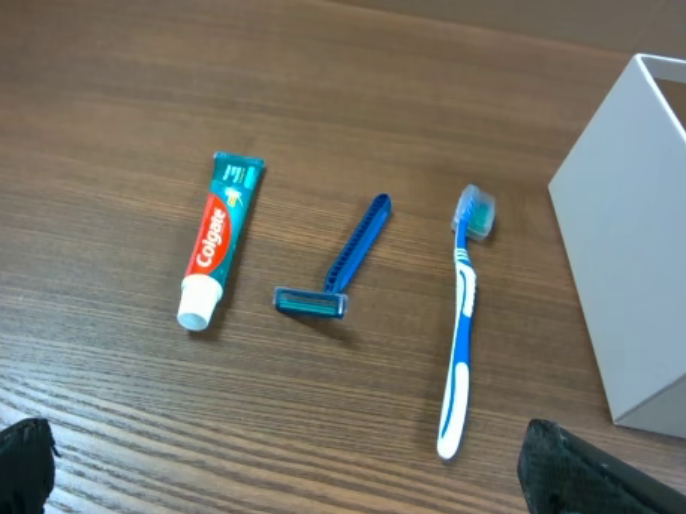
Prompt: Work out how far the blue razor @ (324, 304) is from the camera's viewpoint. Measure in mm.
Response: 258 mm

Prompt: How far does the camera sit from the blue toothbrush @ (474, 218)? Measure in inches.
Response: 12.4 in

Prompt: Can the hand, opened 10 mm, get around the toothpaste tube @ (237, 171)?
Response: no

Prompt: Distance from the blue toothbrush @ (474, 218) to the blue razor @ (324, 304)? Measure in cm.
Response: 12.7 cm

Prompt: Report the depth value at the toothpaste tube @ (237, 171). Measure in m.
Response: 0.321 m

